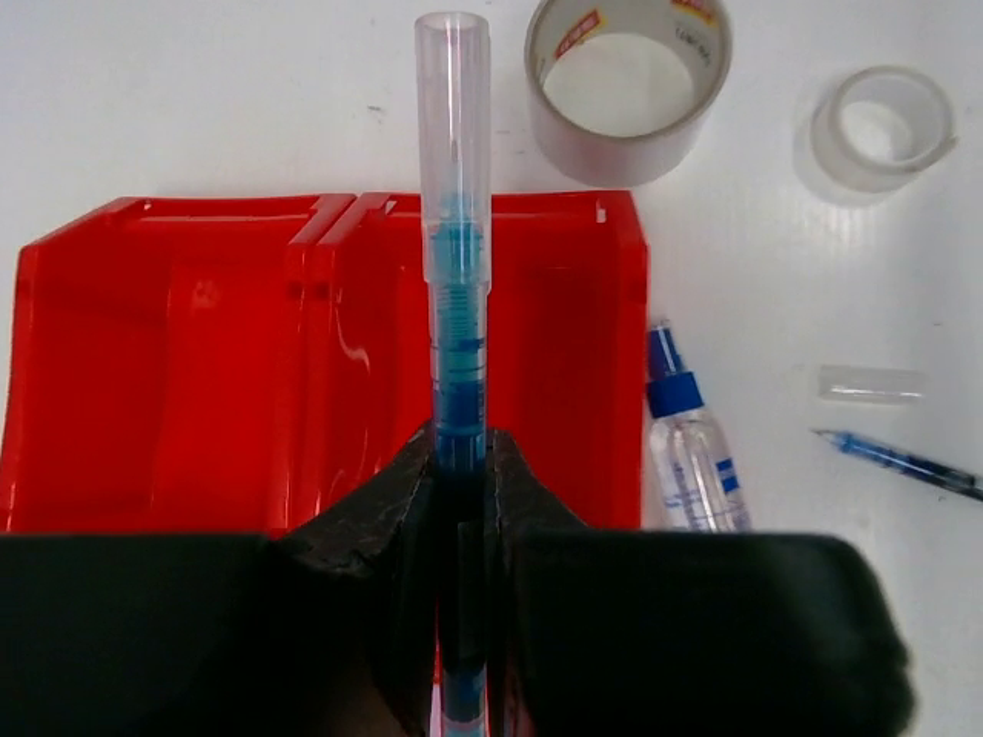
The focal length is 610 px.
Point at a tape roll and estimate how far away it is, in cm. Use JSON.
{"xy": [691, 29], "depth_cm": 26.6}
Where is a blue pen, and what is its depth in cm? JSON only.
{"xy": [902, 461], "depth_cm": 25.8}
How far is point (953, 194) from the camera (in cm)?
27.1
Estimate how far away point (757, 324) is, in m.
0.275
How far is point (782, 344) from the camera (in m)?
0.273
